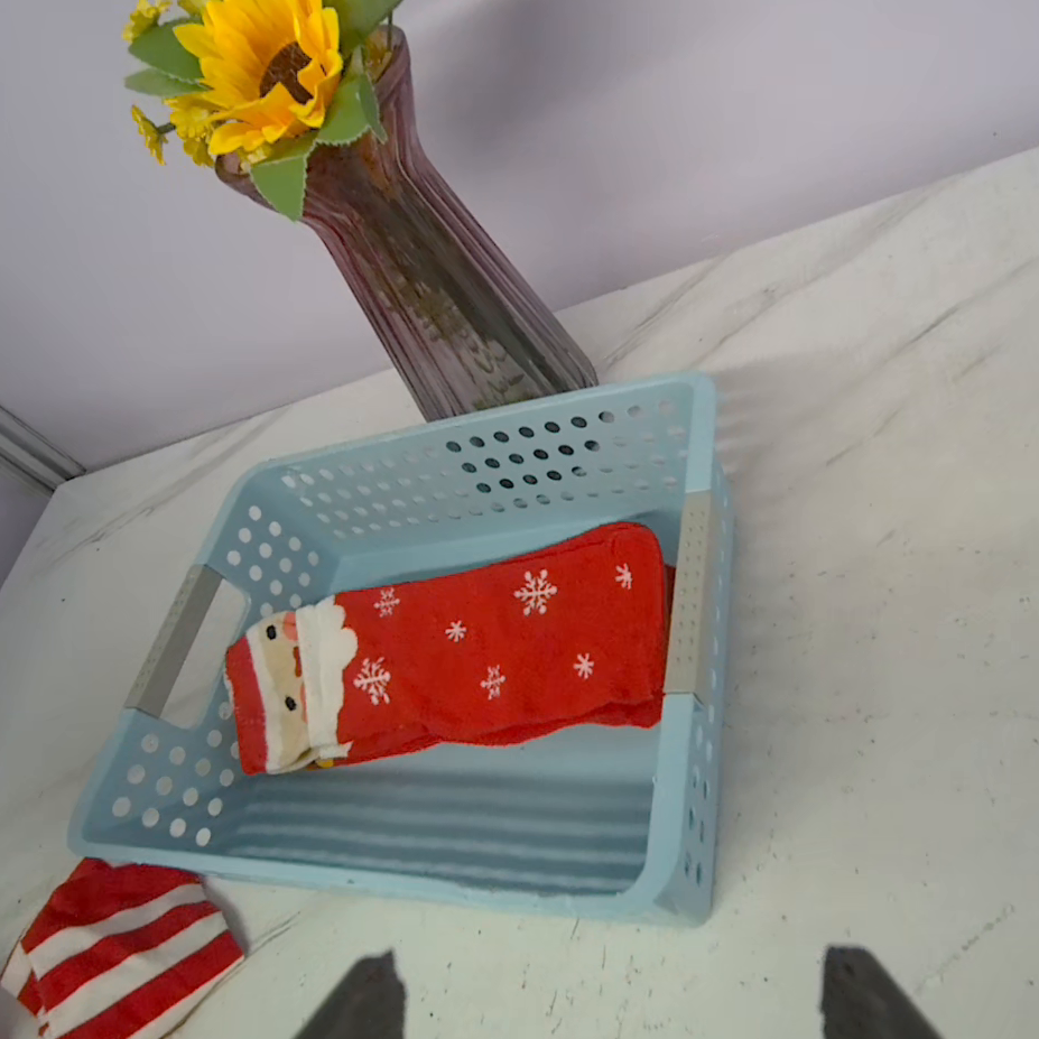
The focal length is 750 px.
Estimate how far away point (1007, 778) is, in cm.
27.7
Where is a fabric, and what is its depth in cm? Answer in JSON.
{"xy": [127, 949], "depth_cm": 36.1}
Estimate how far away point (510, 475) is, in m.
0.404
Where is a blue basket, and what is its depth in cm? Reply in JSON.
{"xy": [567, 823], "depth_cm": 33.5}
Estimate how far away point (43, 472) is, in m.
0.755
